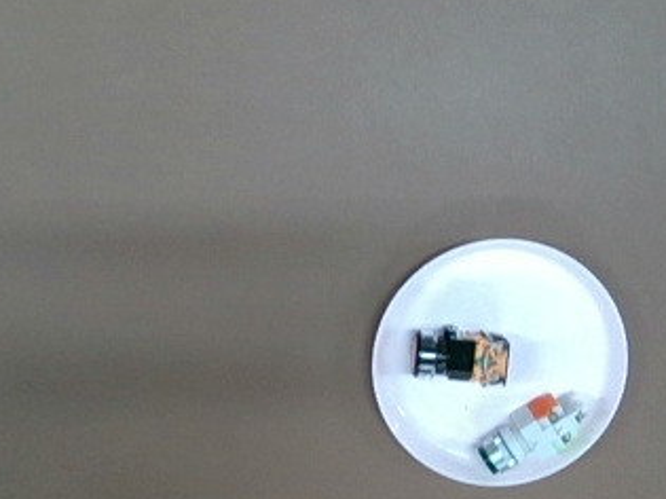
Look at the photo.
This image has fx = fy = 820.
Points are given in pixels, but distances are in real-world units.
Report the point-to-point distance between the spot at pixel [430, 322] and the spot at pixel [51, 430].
0.301 meters.
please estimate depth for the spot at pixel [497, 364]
0.579 meters.
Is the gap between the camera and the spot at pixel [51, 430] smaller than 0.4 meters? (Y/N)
N.
